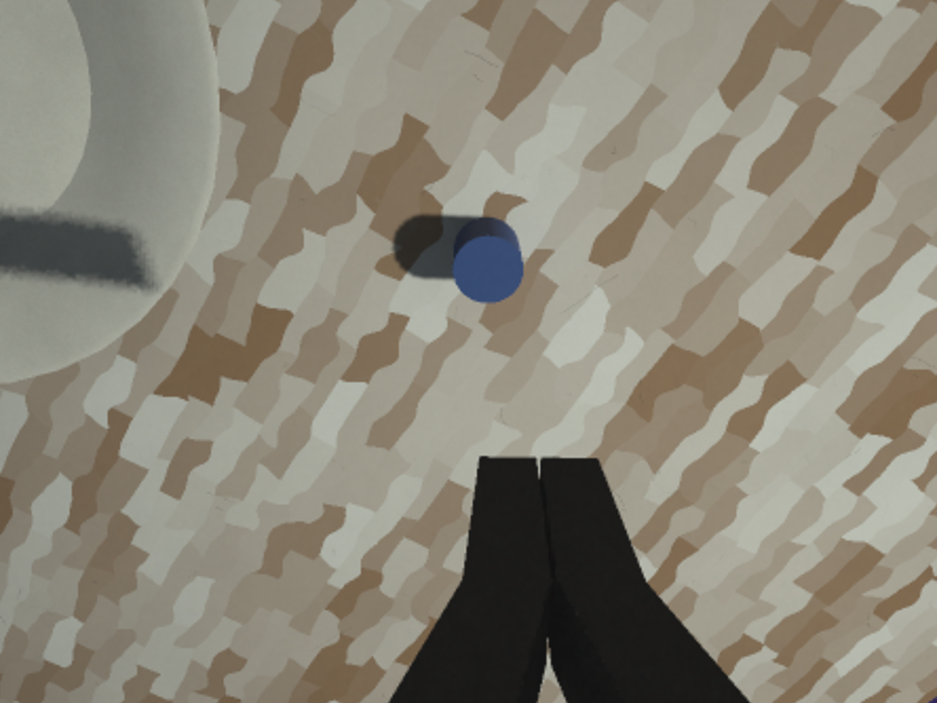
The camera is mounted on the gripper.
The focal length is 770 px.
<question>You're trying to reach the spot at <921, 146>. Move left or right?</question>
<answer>right</answer>
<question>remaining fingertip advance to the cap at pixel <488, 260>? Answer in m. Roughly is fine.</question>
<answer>0.11 m</answer>
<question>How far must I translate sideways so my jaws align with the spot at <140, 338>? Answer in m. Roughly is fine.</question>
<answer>left by 0.12 m</answer>
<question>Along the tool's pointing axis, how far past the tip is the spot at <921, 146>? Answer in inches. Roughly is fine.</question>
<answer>5 in</answer>
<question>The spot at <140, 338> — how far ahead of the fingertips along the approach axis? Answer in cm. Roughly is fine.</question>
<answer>13 cm</answer>
